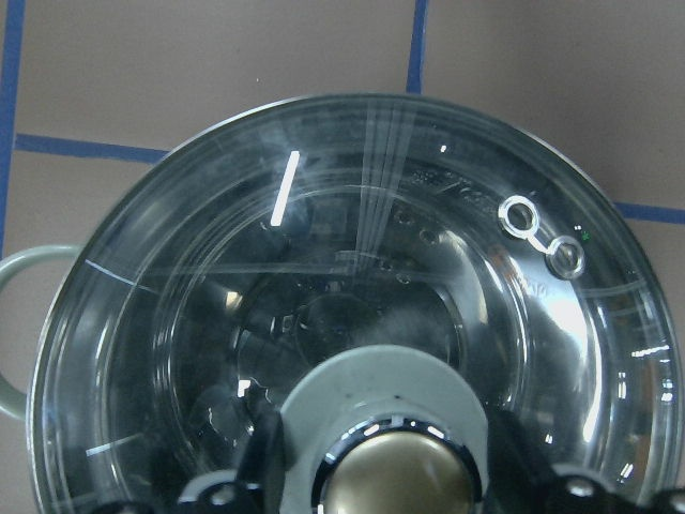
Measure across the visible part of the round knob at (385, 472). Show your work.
Real size ≈ 3.1 cm
Opposite edges: (333, 472), (469, 472)
Apparent size = 469 - 333 = 136 px
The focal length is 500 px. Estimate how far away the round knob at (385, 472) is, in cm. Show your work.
Distance from the camera = focal length · real size / apparent size = 500 · 3.1 / 136 = 11.4 cm
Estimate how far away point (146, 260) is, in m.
0.191
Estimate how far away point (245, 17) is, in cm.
30.5
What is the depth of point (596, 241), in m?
0.191
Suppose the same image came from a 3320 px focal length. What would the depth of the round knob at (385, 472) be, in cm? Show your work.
Distance from the camera = focal length · real size / apparent size = 3320 · 3.1 / 136 = 75.7 cm
